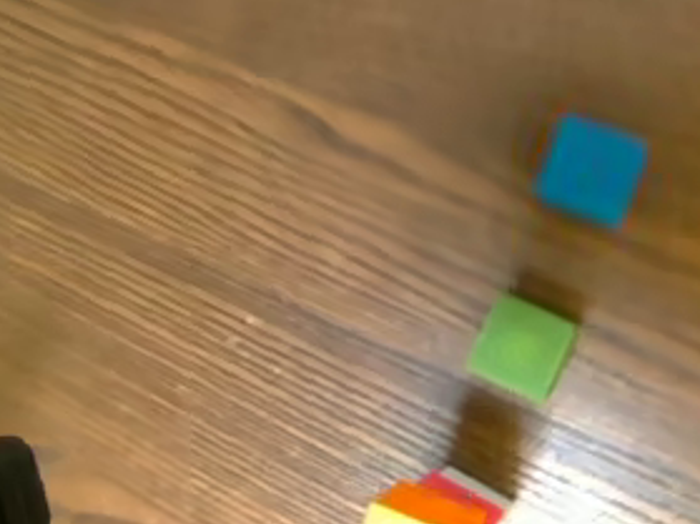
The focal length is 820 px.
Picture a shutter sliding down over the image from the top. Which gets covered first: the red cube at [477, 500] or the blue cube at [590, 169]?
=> the blue cube
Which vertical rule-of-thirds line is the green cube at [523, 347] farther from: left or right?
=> left
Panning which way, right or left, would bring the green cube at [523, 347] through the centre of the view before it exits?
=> right
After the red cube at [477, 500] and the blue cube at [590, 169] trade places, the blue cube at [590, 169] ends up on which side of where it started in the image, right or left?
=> left
